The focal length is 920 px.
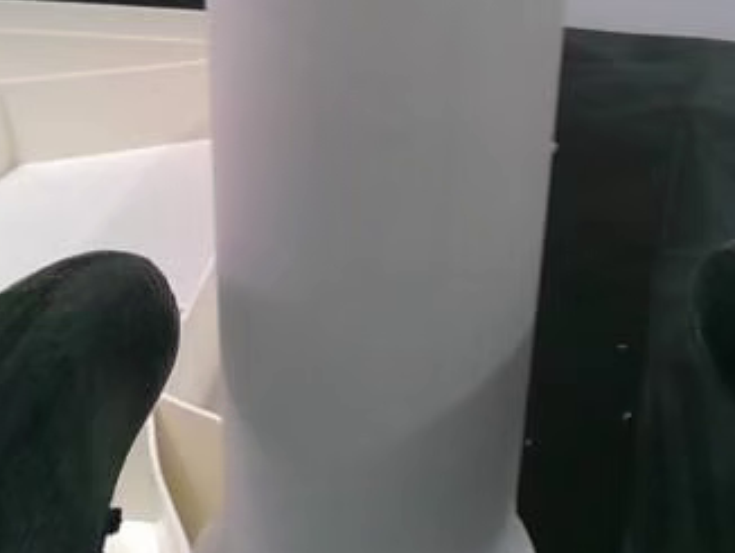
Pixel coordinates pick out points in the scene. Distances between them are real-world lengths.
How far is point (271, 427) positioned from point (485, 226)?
30 mm

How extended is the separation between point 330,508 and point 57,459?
0.031 m

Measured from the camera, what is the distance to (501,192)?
82mm

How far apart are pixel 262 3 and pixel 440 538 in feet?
0.184

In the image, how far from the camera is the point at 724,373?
0.311 feet

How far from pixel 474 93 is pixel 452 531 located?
0.150ft

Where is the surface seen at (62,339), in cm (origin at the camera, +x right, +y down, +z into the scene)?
(-2.5, 0.5, 7.6)

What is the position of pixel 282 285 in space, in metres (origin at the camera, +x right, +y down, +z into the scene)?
(-0.008, 0.001, 0.087)

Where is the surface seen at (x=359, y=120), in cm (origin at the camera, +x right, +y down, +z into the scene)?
(-0.1, -1.3, 7.8)

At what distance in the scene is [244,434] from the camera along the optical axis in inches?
3.84

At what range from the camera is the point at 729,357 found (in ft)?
0.306

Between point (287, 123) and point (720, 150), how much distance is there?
0.382 m

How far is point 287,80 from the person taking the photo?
0.079 metres

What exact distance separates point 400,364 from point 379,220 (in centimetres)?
1.5

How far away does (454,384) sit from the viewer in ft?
0.292

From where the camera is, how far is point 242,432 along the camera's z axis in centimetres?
9.8

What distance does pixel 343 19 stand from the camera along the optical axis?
0.074 m

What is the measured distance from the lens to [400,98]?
0.253 feet
